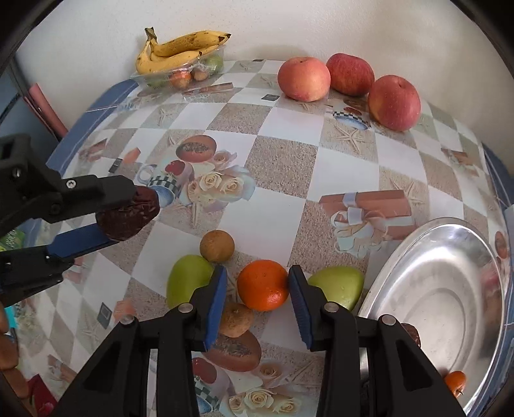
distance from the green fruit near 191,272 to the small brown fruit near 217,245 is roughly 3 cm
